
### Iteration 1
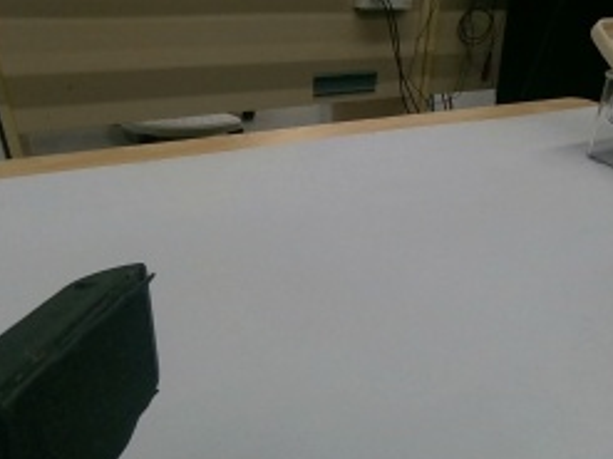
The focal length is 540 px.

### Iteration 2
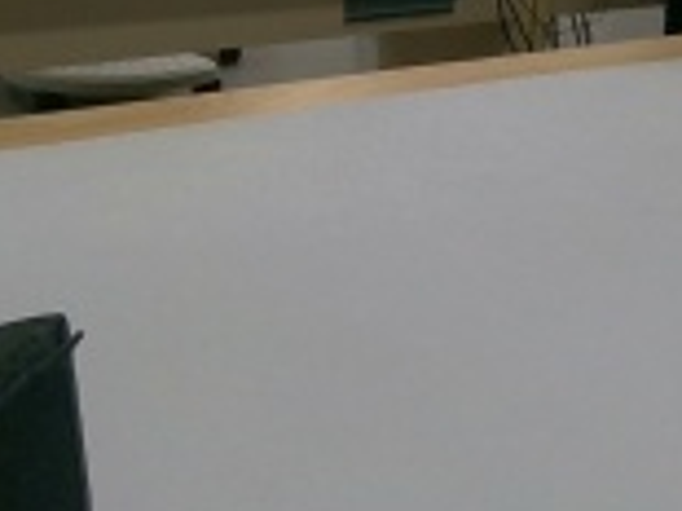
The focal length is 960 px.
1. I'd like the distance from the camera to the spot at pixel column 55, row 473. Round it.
around 9cm
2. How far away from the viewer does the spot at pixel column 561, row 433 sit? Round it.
around 25cm
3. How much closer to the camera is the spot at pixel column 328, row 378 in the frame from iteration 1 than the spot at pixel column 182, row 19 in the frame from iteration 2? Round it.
129cm
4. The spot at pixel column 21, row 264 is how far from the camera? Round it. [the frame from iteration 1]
around 30cm
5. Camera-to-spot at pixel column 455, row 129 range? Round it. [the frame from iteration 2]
around 46cm
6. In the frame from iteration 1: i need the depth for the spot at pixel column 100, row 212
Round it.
around 35cm
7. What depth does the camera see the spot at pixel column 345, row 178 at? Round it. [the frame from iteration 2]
around 40cm
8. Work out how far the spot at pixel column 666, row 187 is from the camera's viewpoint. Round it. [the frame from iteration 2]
around 40cm
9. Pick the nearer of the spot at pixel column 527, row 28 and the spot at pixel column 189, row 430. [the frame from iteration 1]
the spot at pixel column 189, row 430
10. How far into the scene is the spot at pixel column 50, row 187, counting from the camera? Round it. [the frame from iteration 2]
around 39cm
